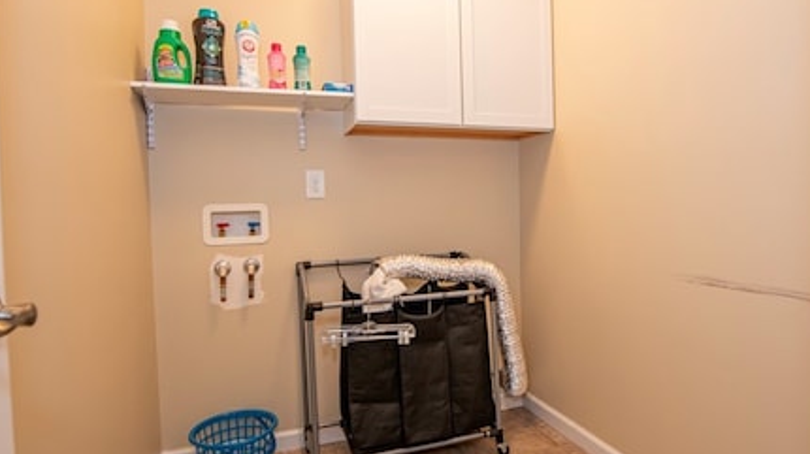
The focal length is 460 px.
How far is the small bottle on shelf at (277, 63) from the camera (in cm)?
187.0
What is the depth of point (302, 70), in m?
1.873
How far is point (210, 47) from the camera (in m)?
1.748
